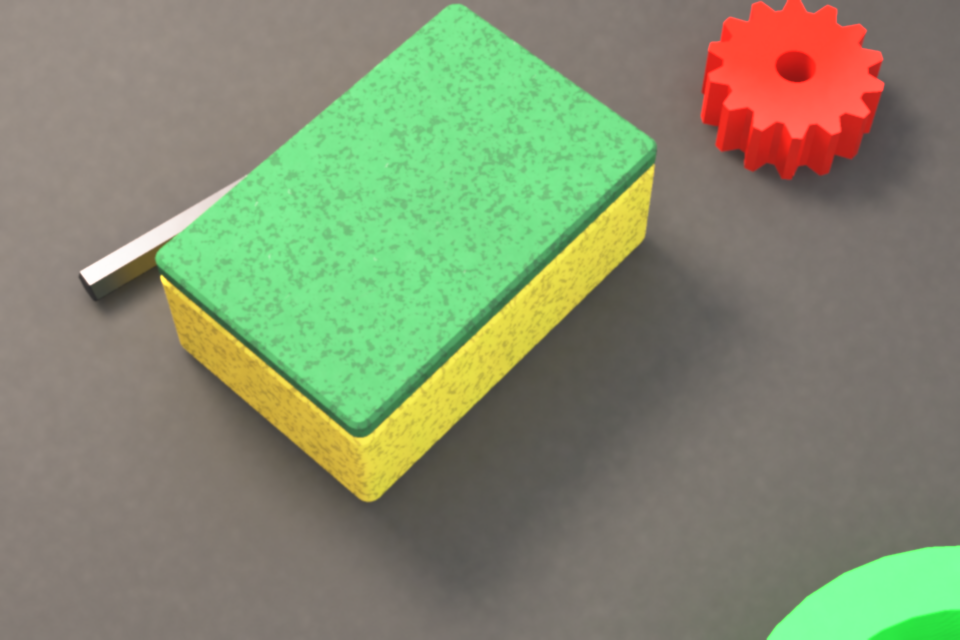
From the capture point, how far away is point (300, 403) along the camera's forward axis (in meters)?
0.362

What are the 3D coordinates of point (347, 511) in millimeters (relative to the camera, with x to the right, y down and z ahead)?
(-28, 40, 379)

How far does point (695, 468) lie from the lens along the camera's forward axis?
0.384m

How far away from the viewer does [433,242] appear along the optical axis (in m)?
0.369

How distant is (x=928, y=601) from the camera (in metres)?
0.343

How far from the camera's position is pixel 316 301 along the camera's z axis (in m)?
0.362

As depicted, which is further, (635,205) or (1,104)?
(1,104)

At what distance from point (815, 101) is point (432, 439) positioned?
4.70 inches

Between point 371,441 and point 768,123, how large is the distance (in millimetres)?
124

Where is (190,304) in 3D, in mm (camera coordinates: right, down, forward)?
(-60, -3, 371)

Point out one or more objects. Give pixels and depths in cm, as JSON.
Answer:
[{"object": "gear", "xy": [791, 88], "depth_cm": 41.4}]

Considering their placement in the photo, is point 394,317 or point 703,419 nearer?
point 394,317

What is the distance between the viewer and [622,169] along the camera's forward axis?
0.378 metres

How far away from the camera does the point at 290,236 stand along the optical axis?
370 millimetres

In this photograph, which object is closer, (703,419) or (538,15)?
(703,419)

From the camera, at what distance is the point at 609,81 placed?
1.430 ft

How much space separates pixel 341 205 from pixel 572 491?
0.078 m

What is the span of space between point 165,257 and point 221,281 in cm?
1.3
